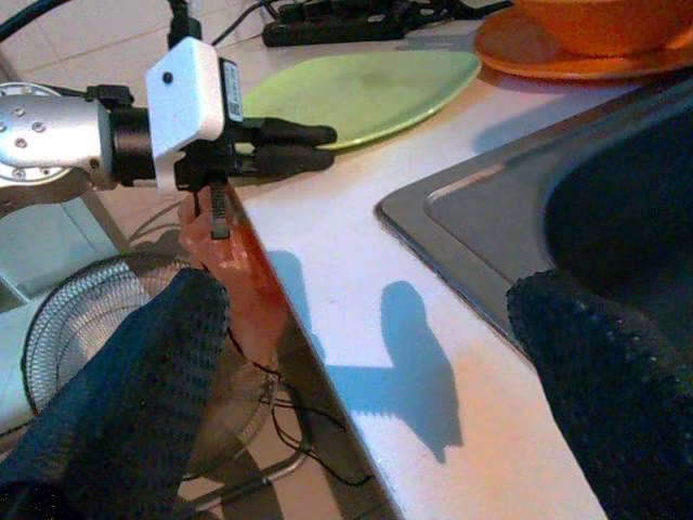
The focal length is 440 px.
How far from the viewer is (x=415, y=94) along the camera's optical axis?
370mm

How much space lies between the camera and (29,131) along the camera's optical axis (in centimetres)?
23.0

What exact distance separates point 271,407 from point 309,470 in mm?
166

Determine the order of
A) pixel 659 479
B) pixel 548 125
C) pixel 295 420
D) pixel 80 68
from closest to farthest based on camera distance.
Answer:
1. pixel 659 479
2. pixel 548 125
3. pixel 80 68
4. pixel 295 420

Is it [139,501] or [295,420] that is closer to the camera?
[139,501]

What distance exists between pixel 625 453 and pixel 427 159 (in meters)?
0.239

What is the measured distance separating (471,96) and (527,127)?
7.6 centimetres

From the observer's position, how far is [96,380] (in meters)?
0.063

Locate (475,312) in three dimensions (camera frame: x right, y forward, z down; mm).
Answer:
(57, 183, 26)

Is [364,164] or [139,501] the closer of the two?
[139,501]

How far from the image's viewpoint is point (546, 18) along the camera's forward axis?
326 mm

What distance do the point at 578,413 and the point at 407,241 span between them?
151mm

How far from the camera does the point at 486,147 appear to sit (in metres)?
0.278

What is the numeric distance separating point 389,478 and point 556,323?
0.296 ft

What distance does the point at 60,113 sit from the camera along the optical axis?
23.6cm

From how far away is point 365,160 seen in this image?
304 millimetres

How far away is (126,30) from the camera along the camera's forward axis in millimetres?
752

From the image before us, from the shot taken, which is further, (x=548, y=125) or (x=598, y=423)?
(x=548, y=125)

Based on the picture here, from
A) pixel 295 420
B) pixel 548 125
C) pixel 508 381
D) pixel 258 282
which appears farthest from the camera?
pixel 295 420

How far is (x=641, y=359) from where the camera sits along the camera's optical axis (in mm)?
62

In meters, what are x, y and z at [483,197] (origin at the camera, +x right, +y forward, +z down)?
(0.078, 0.234, -0.030)

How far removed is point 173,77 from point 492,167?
7.11 inches

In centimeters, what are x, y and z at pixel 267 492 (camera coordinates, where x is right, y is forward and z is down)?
(-14.7, 87.0, 48.8)
